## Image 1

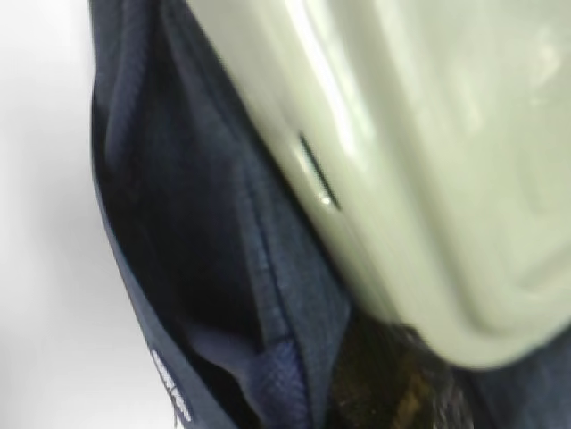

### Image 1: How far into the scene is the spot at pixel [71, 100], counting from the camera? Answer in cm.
30.8

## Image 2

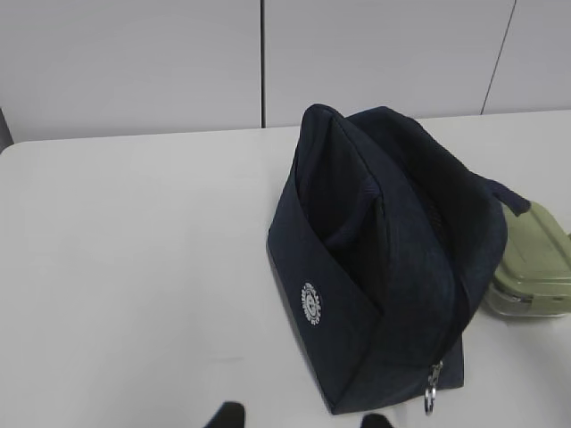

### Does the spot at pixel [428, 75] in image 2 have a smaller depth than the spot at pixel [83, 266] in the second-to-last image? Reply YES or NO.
NO

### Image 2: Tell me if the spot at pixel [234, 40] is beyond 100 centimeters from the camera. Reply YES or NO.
NO

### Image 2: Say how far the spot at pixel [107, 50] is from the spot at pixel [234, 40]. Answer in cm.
15.9

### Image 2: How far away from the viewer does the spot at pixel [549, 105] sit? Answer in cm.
73.9

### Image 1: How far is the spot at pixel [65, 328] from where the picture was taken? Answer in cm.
29.2

